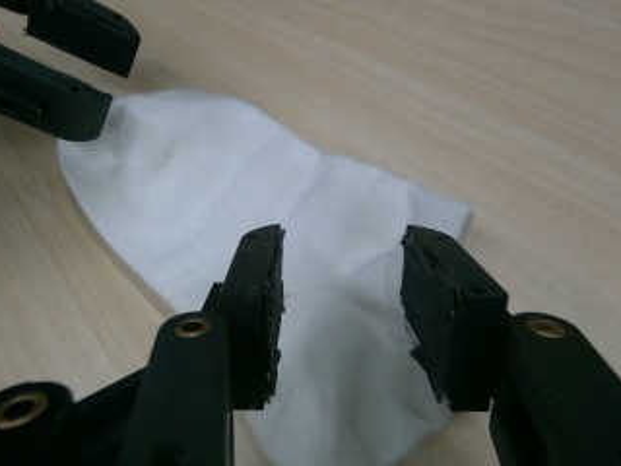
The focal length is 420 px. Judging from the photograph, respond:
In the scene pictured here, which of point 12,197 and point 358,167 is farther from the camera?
point 12,197

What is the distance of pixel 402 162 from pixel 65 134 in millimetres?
126

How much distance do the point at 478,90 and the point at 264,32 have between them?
109mm

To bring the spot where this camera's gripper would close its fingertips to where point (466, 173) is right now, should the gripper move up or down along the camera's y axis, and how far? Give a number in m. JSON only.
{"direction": "up", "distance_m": 0.028}

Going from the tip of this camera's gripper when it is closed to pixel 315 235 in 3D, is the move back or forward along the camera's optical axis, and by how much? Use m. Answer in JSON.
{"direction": "forward", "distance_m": 0.033}

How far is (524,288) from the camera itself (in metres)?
0.132

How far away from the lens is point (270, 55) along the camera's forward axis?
203 millimetres

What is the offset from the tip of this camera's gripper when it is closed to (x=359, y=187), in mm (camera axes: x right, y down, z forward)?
(10, -23, 38)

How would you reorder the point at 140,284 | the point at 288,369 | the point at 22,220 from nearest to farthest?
the point at 288,369 → the point at 140,284 → the point at 22,220

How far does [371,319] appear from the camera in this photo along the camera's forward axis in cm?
12.0

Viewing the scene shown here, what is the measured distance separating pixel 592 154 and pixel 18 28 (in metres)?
0.305

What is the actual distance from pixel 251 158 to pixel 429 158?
6.9 cm

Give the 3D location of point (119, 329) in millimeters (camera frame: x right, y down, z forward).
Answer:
(-65, 33, 143)

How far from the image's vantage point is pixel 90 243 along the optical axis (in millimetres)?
162

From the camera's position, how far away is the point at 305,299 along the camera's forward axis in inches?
5.33

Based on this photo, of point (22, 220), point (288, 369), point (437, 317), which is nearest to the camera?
point (437, 317)

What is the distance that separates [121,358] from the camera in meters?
0.138

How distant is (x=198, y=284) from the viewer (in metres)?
0.145

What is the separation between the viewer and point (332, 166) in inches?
6.26

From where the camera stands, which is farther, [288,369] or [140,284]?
[140,284]

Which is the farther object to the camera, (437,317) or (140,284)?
(140,284)

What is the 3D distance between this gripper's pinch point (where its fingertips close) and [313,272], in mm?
28

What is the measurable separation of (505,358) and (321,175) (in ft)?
0.341

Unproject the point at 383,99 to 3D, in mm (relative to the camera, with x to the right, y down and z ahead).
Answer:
(31, -56, 179)

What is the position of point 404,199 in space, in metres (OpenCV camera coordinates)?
(0.031, -0.011, 0.141)

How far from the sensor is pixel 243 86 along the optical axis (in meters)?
0.195

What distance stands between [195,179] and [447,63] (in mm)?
120
